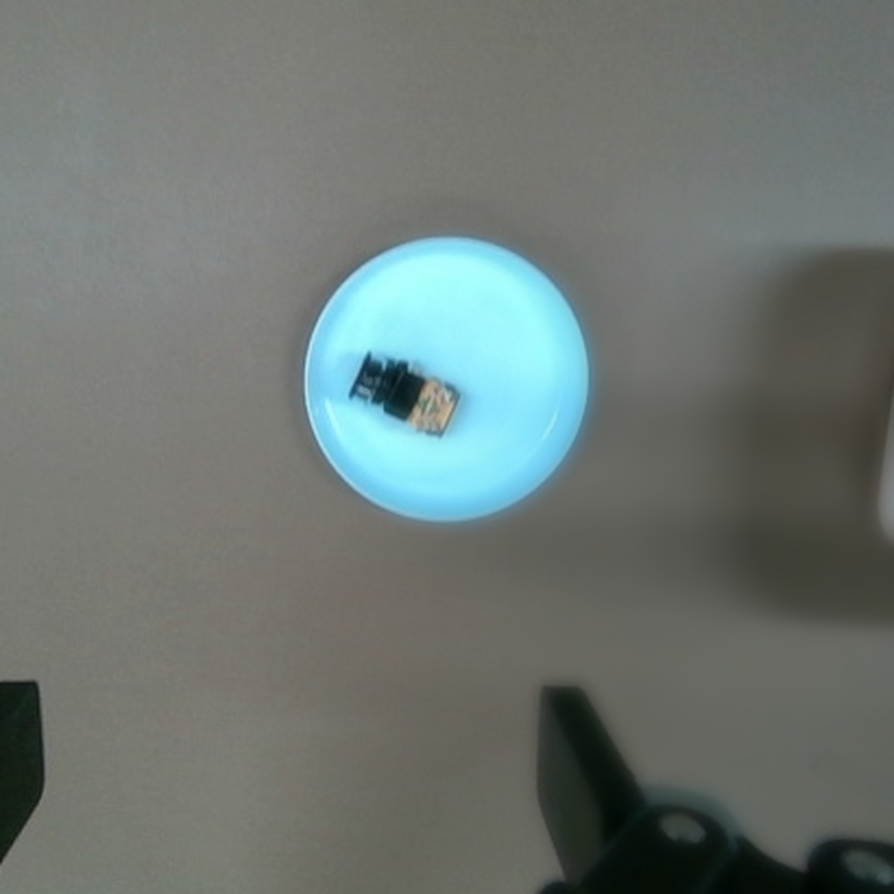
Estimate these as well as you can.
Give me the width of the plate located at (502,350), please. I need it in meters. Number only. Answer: 0.186
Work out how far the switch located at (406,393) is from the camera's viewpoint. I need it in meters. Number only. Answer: 0.543
